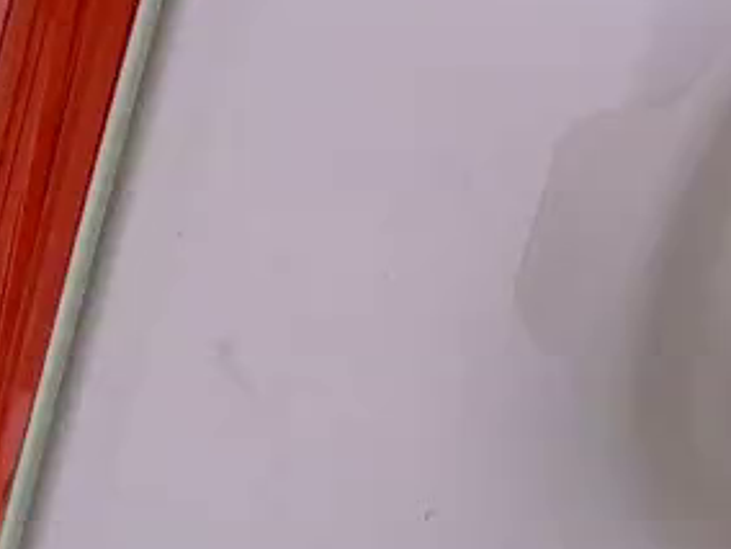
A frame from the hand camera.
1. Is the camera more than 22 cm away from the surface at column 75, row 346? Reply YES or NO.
YES
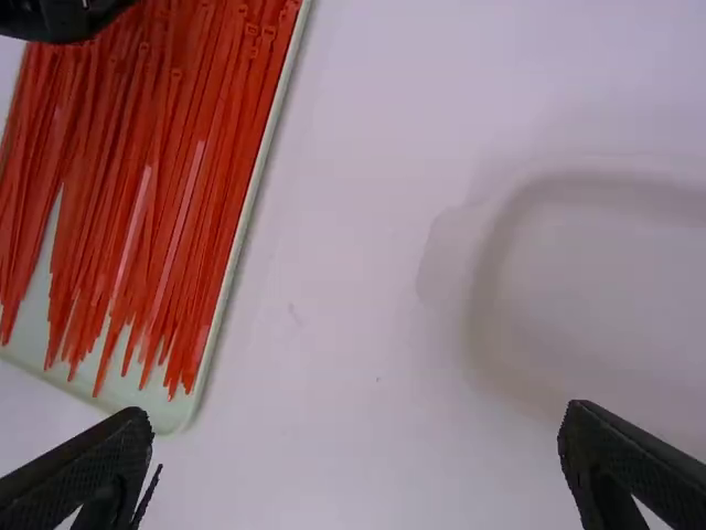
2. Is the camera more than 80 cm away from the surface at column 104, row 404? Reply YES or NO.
NO
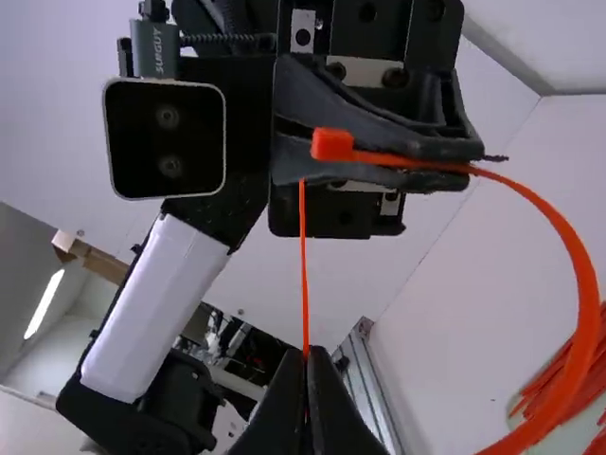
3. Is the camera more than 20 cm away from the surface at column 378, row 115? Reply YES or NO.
NO
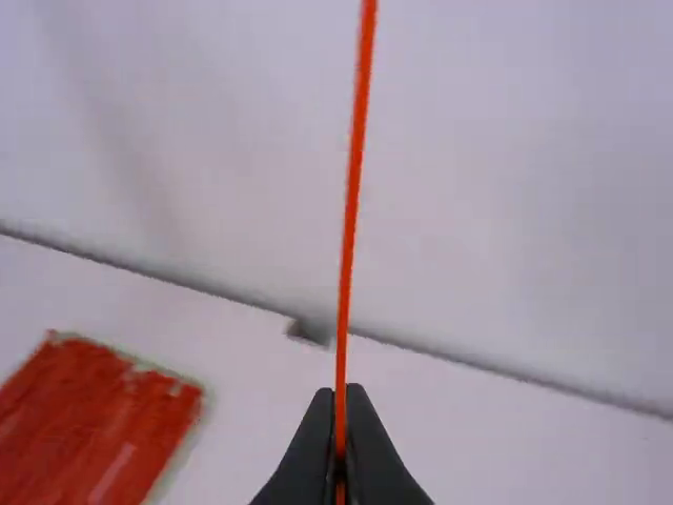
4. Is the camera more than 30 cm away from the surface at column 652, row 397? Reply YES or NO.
YES
